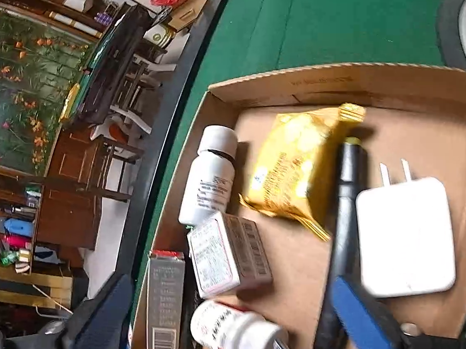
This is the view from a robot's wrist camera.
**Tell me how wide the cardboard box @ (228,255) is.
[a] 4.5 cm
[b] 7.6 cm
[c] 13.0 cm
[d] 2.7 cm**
a

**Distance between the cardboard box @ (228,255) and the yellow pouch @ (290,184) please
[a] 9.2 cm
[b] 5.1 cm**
b

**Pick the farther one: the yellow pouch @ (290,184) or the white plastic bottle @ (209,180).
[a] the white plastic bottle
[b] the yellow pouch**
a

